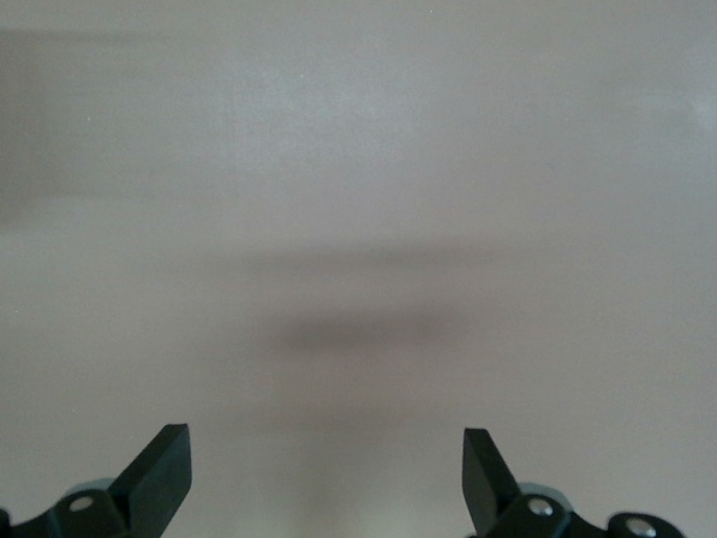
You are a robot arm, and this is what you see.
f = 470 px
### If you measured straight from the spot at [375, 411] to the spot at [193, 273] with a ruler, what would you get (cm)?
28.9 centimetres

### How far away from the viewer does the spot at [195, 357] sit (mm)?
580 millimetres

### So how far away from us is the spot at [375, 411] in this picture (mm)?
608 millimetres

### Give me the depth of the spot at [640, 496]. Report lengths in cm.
65.6 centimetres

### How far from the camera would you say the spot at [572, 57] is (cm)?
53.0 centimetres

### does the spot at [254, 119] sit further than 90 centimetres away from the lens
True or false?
false

